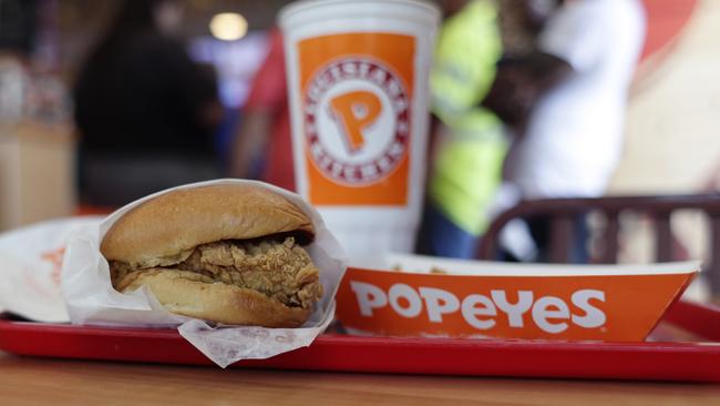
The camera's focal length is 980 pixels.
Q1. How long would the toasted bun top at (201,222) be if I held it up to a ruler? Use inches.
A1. 4.3

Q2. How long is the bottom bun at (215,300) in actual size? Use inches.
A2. 4.0

